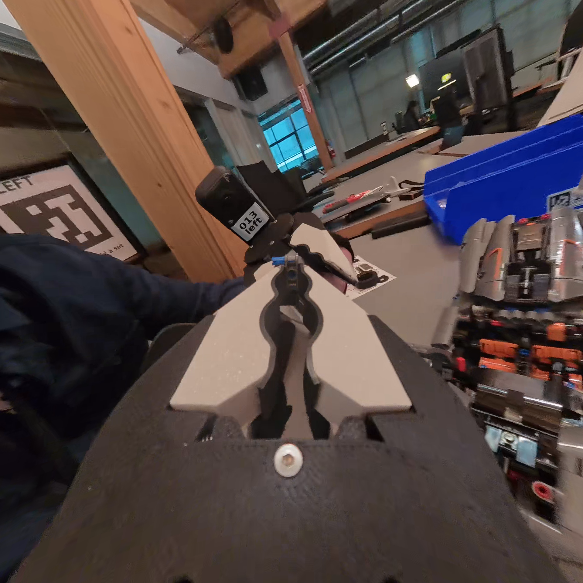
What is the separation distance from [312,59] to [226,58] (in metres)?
1.685

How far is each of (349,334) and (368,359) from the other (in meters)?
0.012

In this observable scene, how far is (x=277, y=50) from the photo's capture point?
4.621m

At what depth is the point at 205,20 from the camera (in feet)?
12.271

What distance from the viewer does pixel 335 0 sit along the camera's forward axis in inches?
133.51

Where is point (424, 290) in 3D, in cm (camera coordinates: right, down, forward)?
(19.6, -0.1, 36.0)

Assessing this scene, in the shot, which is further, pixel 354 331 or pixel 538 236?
pixel 538 236

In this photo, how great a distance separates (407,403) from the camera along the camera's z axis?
6.4 cm

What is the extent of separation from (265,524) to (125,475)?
0.102 feet

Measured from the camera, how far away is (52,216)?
60.9 cm

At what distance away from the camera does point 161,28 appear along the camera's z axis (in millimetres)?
3097

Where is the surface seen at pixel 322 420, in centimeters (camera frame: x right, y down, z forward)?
(3.2, 13.3, 25.2)

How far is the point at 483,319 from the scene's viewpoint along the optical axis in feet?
0.732

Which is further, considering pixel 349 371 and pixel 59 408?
pixel 59 408

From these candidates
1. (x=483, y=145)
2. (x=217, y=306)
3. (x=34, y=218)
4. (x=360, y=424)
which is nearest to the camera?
(x=360, y=424)

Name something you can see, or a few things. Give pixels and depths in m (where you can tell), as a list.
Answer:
- grey table (407, 271): 0.426 m
- blue pin (277, 259)
- small dark lego sub-assembly (291, 277): 0.135 m

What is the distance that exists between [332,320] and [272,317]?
2.4 centimetres

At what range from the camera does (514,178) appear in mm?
346
